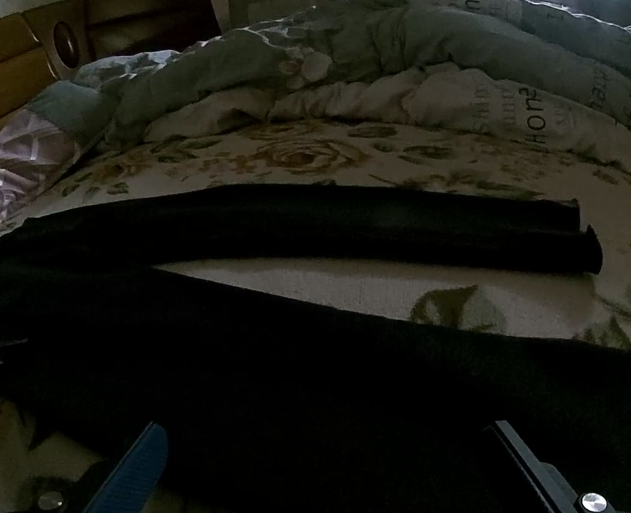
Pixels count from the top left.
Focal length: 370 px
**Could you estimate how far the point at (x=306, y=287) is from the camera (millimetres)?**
approx. 238 millimetres

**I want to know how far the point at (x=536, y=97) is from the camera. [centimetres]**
approx. 44.6 centimetres

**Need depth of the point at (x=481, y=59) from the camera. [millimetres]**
approx. 471 millimetres

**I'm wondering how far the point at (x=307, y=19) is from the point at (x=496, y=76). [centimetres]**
approx. 45.8 centimetres

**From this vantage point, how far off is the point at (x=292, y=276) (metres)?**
approx. 0.250 metres

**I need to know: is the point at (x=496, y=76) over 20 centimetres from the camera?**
yes

